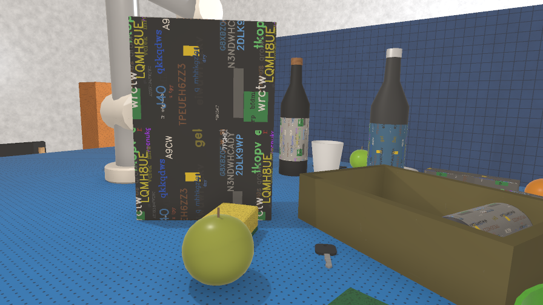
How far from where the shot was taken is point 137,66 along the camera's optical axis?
1.524 ft

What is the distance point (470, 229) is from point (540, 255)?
0.068 m

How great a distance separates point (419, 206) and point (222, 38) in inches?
16.51

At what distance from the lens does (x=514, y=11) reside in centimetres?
77.6

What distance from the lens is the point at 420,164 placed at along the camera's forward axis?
94.1cm

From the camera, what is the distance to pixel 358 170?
566 millimetres

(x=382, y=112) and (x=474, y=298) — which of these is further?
(x=382, y=112)

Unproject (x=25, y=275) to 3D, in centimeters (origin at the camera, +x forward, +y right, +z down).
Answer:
(33.9, -26.0, 13.0)

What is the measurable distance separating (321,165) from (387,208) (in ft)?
1.319

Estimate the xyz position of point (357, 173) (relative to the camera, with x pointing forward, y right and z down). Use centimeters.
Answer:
(56.5, 15.1, 3.7)

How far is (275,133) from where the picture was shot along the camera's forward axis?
124.4 cm

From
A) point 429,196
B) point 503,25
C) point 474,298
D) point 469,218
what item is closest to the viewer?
point 474,298

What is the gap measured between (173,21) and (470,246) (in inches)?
17.85

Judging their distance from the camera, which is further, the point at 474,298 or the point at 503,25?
the point at 503,25

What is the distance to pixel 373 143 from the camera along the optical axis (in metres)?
0.666

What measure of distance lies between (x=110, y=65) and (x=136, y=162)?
336 millimetres

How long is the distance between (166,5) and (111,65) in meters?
0.210

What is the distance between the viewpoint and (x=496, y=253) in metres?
0.274

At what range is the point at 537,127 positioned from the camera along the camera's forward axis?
2.537ft

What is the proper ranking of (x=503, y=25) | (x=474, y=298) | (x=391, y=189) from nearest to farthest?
1. (x=474, y=298)
2. (x=391, y=189)
3. (x=503, y=25)

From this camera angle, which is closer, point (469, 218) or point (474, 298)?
point (474, 298)

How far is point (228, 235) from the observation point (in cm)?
30.9

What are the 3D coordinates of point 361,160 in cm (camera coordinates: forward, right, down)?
(89.5, 25.1, 2.1)
